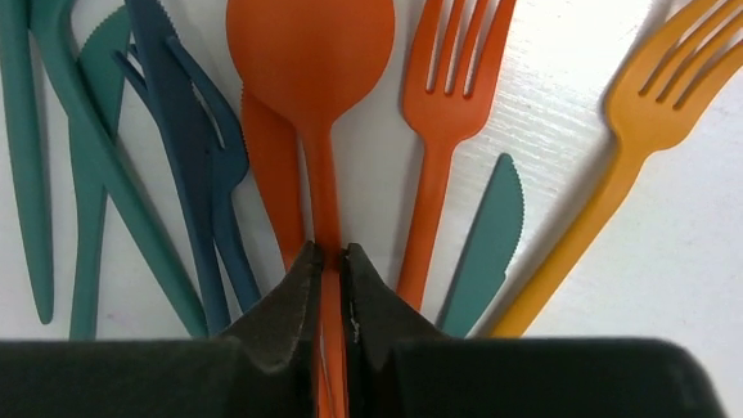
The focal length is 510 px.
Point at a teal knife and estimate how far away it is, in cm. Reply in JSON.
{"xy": [486, 236], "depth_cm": 14.5}
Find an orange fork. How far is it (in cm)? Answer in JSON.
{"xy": [445, 116], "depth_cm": 13.0}
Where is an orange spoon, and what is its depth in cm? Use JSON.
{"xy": [309, 17], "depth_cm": 11.9}
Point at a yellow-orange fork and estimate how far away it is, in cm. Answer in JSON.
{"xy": [660, 94], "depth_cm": 12.4}
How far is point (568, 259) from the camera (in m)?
0.141
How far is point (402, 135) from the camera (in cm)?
13.6
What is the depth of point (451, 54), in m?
0.125
